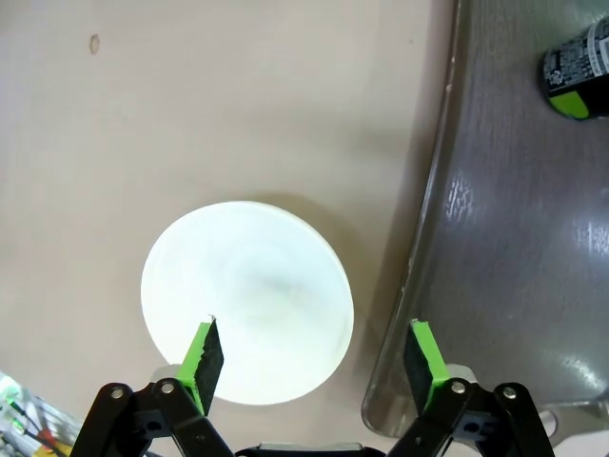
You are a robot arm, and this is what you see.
(1) Determine whether the point at (x=448, y=432) is positioned at a distance of less than 29 millimetres from the camera.
Solution: No.
(2) In three-dimensional space, how far apart are the point at (x=481, y=340) and the bench at (x=190, y=113)?
Solution: 241 millimetres.
(3) How far into the scene is the point at (x=345, y=63), counting from the camera?
Solution: 182 millimetres.
